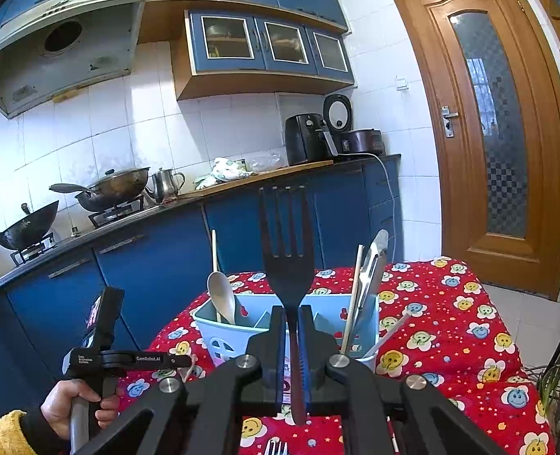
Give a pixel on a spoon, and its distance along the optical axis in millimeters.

221,297, 283 mm

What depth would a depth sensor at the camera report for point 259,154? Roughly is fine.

1444 mm.

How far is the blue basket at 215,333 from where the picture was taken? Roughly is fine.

236 mm.

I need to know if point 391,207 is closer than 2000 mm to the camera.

Yep.

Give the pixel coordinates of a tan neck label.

Not visible.

